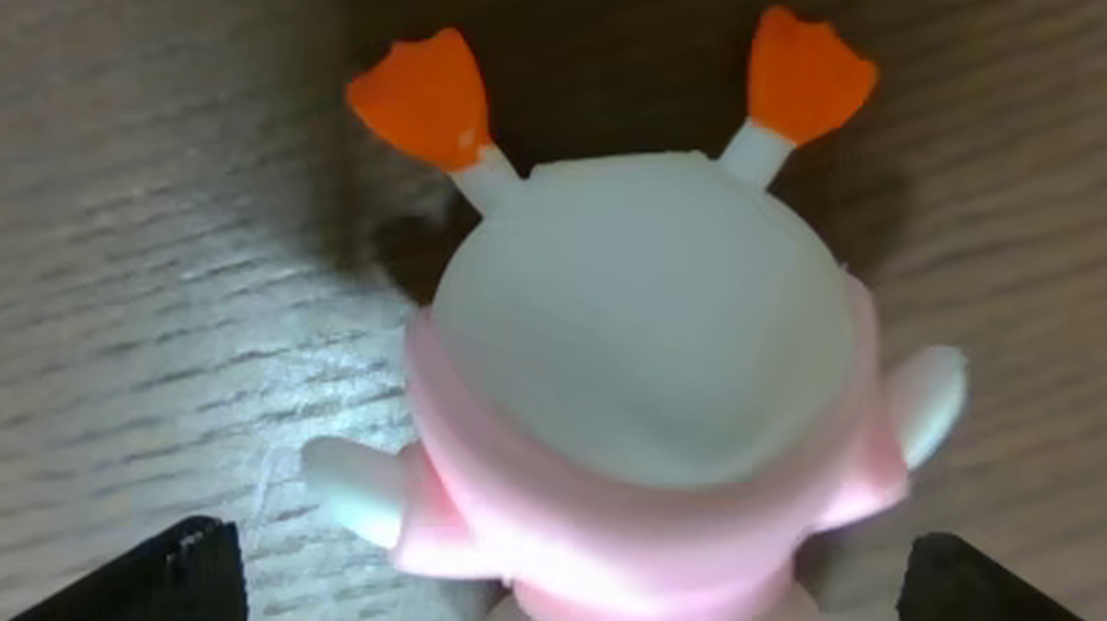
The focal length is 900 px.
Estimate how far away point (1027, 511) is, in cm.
14.4
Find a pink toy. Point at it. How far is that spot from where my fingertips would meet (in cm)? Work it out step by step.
Where the fingertips would meet: at (564, 598), depth ≈ 9.5 cm
Pink toy: at (670, 425), depth ≈ 8.9 cm
Forward = object depth - fingertip depth = 8.9 - 9.5 = -0.6 cm
Right of the fingertips ≈ 1.0 cm
Down from the fingertips ≈ -1.9 cm
Straight-line distance = √(forward² + right² + down²) = √((-0.6)² + 1.0² + (-1.9)²) = 2.2 cm
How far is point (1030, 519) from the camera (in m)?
0.144
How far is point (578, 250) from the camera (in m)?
0.094
